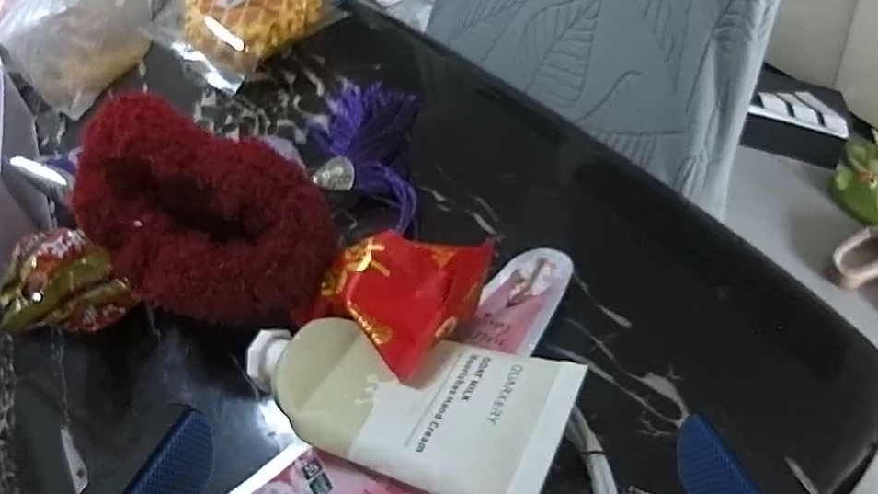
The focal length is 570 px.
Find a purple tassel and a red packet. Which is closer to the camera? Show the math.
Purple tassel: pixel (372, 118), depth ~ 28.1 cm
Red packet: pixel (408, 292), depth ~ 17.5 cm
Depths: 17.5 < 28.1
Closer: red packet
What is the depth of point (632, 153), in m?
0.48
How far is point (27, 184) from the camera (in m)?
0.27
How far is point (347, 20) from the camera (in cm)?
38.7
